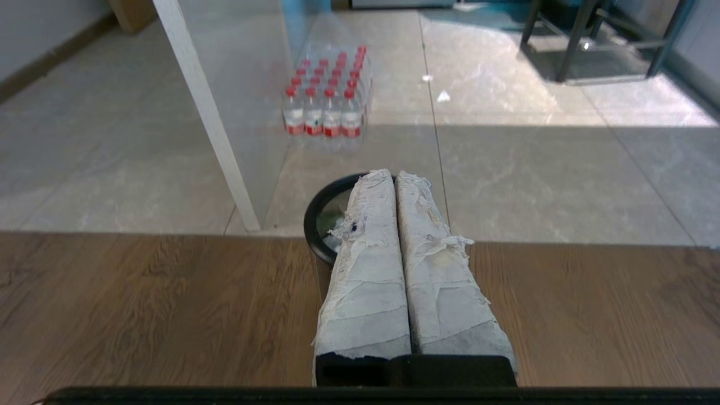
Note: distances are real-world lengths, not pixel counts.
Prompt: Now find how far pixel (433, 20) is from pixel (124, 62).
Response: Approximately 1674 millimeters.

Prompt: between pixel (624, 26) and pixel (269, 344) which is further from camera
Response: That would be pixel (624, 26).

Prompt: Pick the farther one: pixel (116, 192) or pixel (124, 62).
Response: I think pixel (124, 62).

